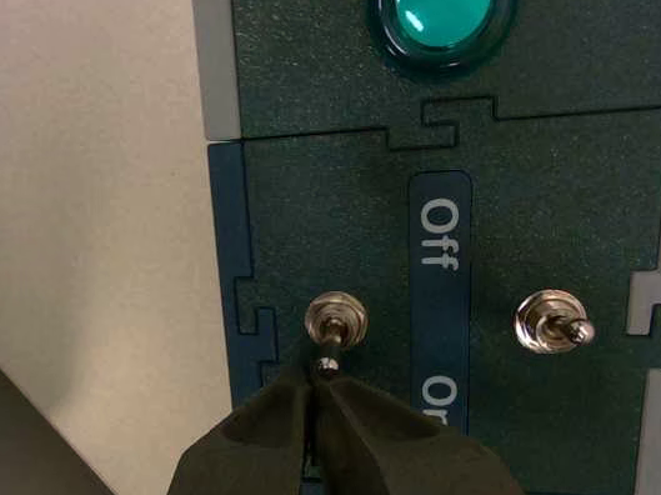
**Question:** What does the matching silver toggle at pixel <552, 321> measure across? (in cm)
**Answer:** 1.8 cm

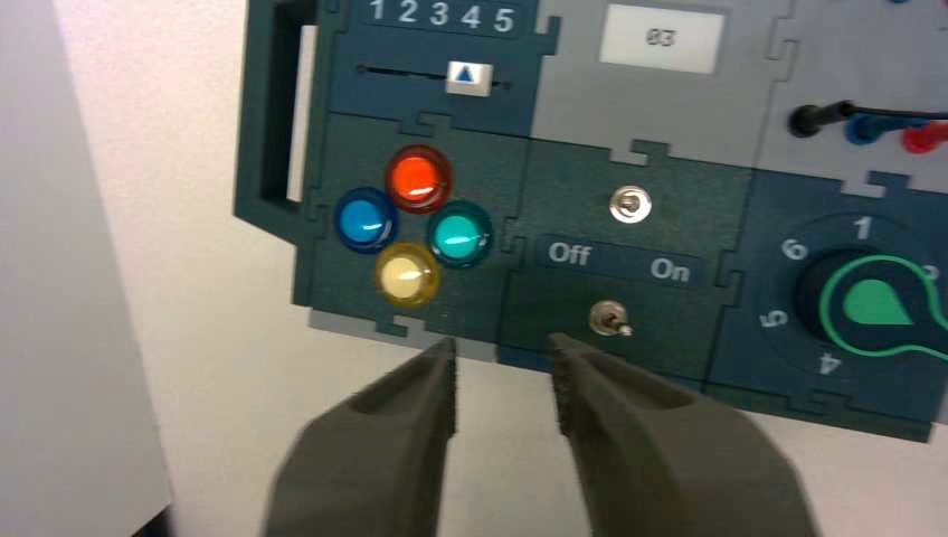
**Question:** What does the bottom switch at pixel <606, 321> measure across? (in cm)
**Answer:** 1.8 cm

